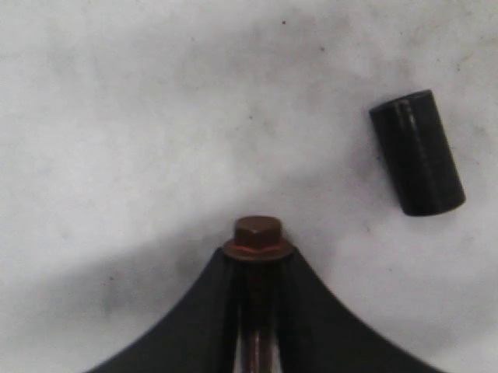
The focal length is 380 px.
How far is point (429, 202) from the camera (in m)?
0.101
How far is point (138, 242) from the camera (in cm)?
11.2
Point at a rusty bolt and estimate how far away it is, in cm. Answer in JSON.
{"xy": [257, 237], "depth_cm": 10.7}
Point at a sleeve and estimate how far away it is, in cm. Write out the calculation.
Location: (418, 152)
Opposite edges: (398, 98), (436, 214)
Size in pixels = sqrt((436 - 398)^2 + (214 - 98)^2) = 122 px
Actual size: about 3.2 cm
Distance from the camera = focal length * actual size / size in pixels = 380 * 3.2 / 122 = 10.0 cm
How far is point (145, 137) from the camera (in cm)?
10.8
